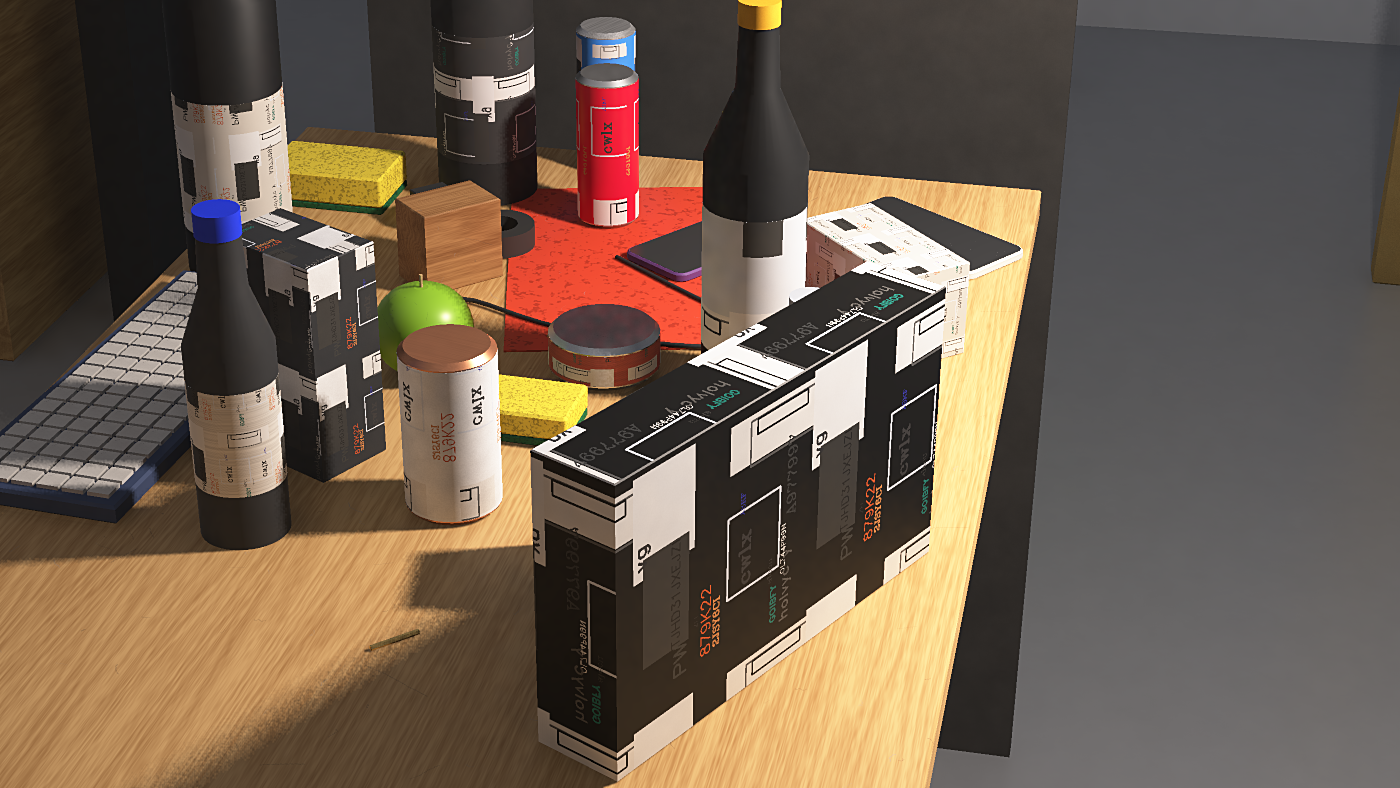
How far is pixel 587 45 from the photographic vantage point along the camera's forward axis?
202.9cm

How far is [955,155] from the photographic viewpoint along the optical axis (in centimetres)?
229.1

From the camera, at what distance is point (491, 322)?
1.811 meters

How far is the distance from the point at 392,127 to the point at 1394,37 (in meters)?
3.024

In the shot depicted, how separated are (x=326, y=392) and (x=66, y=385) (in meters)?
0.238

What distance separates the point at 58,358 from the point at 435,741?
2314 millimetres

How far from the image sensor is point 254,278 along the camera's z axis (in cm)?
154.7

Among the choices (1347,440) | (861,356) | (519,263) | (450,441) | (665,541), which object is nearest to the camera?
(665,541)

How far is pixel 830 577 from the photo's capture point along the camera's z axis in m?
1.416

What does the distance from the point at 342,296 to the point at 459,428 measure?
0.129 meters

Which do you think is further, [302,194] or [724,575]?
[302,194]

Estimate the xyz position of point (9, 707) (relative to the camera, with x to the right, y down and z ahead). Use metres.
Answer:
(-0.407, 0.185, 1.349)

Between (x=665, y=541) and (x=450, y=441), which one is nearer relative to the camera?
(x=665, y=541)

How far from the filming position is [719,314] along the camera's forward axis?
166.0cm

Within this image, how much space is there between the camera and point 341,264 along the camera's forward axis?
1.533 m

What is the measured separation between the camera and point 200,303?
1441 mm

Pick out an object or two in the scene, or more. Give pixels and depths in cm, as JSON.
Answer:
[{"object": "sponge", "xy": [345, 177], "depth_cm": 198.8}]

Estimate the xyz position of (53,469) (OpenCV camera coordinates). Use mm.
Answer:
(-442, 52, 1564)
